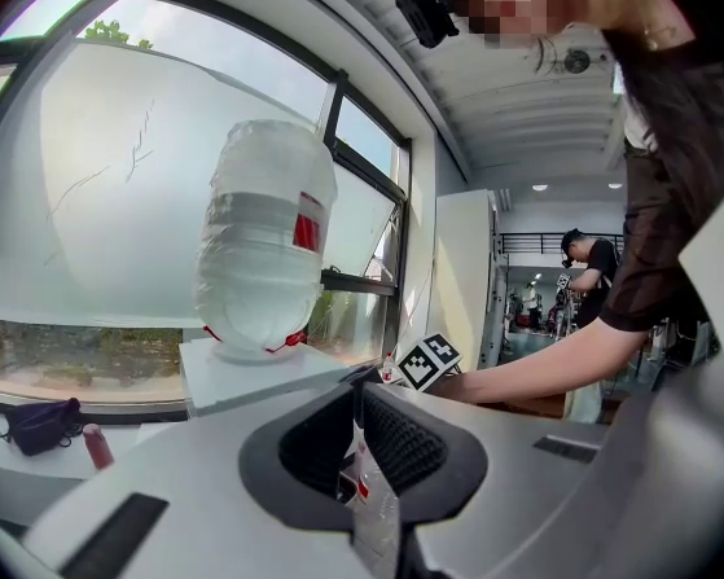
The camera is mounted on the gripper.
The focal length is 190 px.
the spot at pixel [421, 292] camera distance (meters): 1.485
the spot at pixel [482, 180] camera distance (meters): 2.142
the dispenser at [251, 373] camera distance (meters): 0.285
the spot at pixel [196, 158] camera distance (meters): 0.585
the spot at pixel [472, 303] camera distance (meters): 1.236
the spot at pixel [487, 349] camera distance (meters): 1.385
